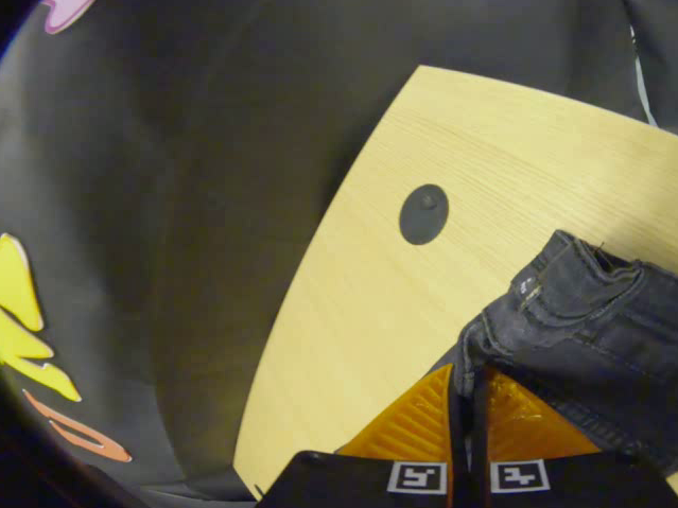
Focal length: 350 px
From the camera's viewpoint, is the jeans at <633, 356> closer in than pixel <376, 209>?

Yes.

From the camera's viewpoint, is pixel <244, 346> closer in than pixel <477, 414>?

No.

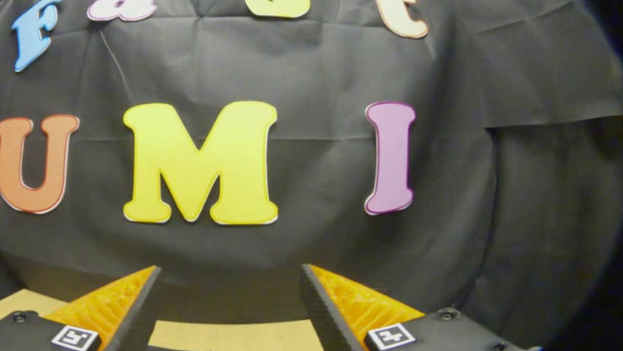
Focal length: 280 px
From the camera's viewpoint, is pixel <257, 333> closer in than pixel <357, 11>?

Yes.

From the camera's viewpoint, is pixel <314, 136> closer in than pixel <195, 212>?

No.

